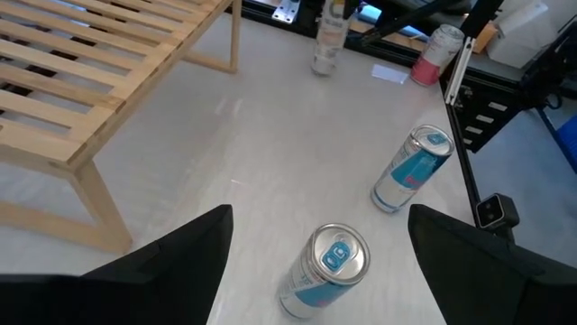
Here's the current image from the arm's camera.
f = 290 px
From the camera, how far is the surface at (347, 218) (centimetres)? ~41.4 centimetres.
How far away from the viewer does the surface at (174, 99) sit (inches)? ~19.2 inches.
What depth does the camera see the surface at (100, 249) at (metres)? ~0.317 metres.
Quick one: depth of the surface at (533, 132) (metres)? ~2.409 metres.
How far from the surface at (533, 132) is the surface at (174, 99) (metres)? ~2.938 metres.
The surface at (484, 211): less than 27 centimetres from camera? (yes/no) No.
